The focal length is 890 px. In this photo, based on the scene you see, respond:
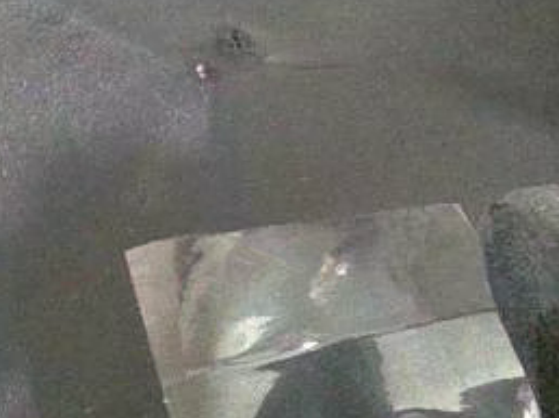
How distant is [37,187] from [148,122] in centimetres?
2.2

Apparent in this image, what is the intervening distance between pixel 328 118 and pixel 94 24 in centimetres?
4.6

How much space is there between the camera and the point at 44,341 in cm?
13.0

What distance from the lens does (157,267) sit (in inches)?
5.42

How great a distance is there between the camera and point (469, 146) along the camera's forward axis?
0.156 m

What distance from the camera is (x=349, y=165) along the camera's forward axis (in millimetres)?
152

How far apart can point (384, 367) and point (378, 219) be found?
0.026 m

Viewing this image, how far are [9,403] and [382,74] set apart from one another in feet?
0.280

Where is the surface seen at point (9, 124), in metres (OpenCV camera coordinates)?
(-0.046, -0.014, 0.147)

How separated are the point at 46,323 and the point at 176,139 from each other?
0.127 ft

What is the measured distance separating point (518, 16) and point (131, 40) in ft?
0.237

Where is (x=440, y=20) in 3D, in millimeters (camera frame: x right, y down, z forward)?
(30, -35, 169)

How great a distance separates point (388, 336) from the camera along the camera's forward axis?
13.4cm

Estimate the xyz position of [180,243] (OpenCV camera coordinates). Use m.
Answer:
(-0.016, 0.005, 0.140)

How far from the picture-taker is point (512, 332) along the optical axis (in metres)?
0.101

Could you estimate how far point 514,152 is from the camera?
156mm

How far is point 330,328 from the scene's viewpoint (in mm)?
134

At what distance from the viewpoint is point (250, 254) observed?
0.460ft
